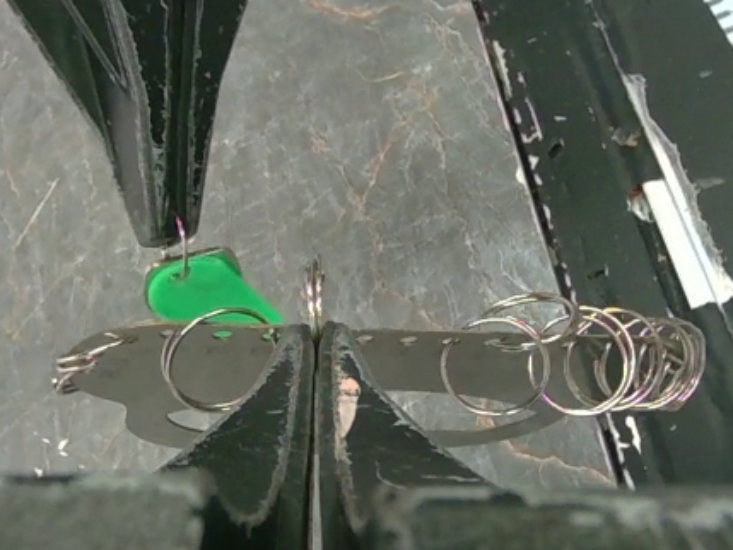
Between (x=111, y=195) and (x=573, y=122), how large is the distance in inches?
13.78

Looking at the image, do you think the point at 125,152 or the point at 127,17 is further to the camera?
the point at 125,152

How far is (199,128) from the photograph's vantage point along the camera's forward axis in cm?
15.7

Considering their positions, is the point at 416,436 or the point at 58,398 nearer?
the point at 416,436

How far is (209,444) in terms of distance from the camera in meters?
0.089

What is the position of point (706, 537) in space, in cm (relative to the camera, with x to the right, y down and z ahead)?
(1.5, 1.1, 3.3)

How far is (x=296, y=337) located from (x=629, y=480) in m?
0.230

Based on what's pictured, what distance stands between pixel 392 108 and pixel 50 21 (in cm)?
31.6

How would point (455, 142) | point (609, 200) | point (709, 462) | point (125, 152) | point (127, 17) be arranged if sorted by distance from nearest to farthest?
1. point (127, 17)
2. point (125, 152)
3. point (709, 462)
4. point (609, 200)
5. point (455, 142)

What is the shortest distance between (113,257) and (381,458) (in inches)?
19.15

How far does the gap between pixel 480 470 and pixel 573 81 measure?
0.218 metres

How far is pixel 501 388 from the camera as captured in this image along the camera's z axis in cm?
17.6

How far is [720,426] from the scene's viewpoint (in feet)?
1.017

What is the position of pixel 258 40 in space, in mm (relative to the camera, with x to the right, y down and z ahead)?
(-84, -182, 562)

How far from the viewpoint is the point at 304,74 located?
519 mm

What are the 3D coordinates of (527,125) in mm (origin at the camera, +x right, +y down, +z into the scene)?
(89, -84, 415)

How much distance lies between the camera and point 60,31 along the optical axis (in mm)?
168

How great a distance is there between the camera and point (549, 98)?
41.6 centimetres

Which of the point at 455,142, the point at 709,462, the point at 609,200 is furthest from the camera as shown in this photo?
the point at 455,142

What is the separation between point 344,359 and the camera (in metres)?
0.125

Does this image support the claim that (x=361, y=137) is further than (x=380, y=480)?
Yes

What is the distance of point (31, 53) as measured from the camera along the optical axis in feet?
2.386

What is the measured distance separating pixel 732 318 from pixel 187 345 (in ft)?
0.852
